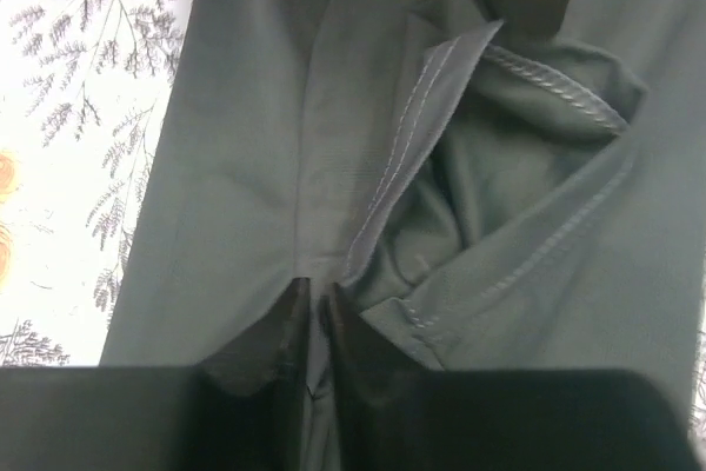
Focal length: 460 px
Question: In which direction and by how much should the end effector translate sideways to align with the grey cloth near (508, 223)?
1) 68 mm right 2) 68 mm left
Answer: 1

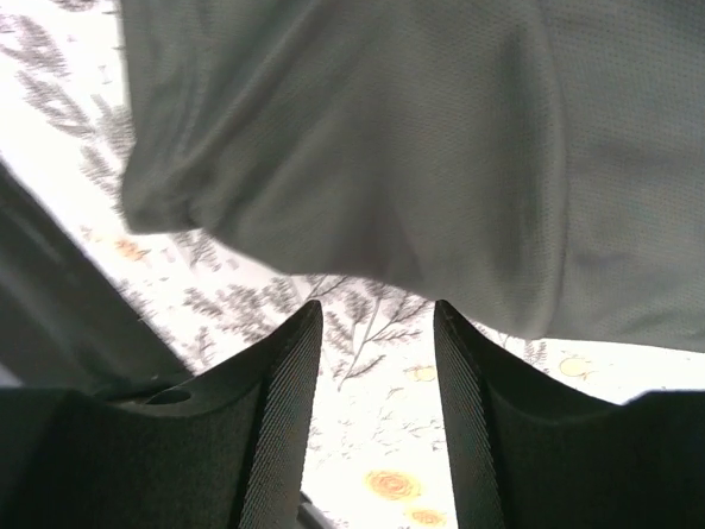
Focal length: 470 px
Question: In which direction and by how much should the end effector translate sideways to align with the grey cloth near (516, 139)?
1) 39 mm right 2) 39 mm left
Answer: 1

